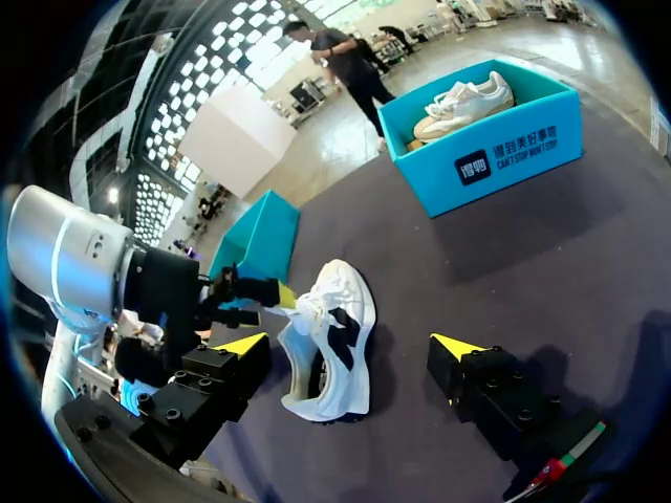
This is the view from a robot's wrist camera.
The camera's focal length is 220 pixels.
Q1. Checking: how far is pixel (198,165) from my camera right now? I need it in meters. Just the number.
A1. 4.72

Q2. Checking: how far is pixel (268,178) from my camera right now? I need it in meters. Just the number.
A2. 5.00

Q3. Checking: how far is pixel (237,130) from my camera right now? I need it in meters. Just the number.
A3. 4.26

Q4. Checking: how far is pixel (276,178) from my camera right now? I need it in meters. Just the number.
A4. 4.55

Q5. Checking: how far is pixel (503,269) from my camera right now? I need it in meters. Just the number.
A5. 0.26

